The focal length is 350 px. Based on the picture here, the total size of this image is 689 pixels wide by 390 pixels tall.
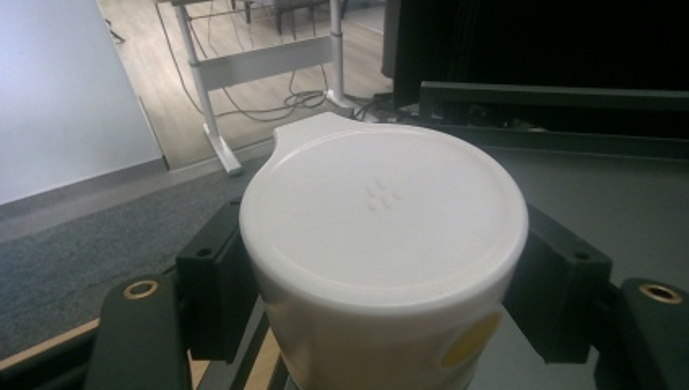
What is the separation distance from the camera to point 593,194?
241mm

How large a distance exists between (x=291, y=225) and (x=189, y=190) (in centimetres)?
168.9

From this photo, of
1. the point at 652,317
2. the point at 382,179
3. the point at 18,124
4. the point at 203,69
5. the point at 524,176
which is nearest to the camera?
the point at 652,317

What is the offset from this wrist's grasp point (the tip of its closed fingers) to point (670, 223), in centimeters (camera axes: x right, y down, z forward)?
(19.2, 1.0, 10.3)

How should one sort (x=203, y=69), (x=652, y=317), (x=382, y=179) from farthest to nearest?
(x=203, y=69) → (x=382, y=179) → (x=652, y=317)

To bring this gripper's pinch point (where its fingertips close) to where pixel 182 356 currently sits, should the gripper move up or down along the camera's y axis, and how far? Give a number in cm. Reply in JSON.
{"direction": "down", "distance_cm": 1.6}

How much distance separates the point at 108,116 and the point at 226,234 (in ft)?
5.766

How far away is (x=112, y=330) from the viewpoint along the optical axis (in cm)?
5.6

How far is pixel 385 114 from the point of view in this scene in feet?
6.258

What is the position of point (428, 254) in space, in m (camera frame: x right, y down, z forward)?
(0.015, 0.011, 0.064)

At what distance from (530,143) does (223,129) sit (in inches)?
77.42

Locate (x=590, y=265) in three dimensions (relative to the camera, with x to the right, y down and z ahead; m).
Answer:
(0.046, 0.013, 0.066)

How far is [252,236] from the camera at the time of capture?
70mm

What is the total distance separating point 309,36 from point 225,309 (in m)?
3.266

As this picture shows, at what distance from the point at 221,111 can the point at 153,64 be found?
120.3cm

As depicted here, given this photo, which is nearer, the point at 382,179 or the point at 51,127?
the point at 382,179

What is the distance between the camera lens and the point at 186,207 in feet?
4.979

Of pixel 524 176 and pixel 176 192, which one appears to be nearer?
pixel 524 176

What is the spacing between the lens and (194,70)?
1706 millimetres

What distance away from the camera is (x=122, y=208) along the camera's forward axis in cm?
152.0

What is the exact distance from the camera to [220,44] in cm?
276.6

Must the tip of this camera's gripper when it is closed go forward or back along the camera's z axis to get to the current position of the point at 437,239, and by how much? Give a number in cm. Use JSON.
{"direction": "back", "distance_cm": 4.6}

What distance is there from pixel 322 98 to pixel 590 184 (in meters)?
2.147

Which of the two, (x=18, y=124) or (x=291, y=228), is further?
(x=18, y=124)

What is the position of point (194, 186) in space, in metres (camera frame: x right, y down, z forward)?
(-0.694, -0.046, 1.632)

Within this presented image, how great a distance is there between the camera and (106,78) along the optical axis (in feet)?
4.692

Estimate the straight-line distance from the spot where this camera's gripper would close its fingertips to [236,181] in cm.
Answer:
163.2
